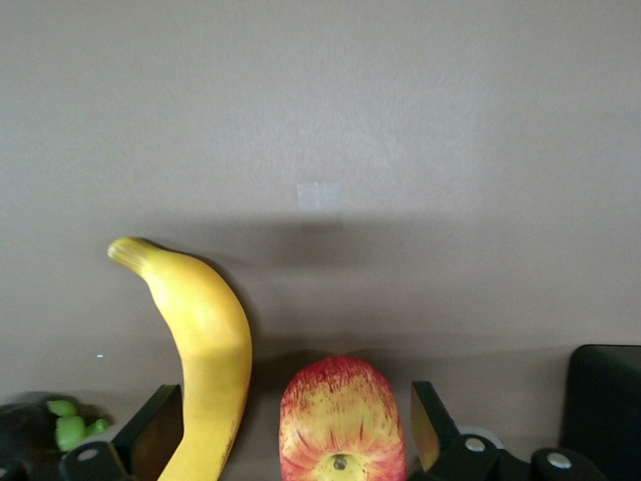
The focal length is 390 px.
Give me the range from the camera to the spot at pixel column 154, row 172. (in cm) I'd say 21.9cm.
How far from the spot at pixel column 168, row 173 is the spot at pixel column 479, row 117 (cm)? I'd say 17.7cm.
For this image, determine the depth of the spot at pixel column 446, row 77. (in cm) It's roughly 21.2cm from the lens.
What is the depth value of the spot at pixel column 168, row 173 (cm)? Approximately 21.9cm.
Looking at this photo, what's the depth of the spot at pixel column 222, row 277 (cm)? It's about 22.8cm away.
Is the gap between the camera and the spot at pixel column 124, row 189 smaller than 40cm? Yes
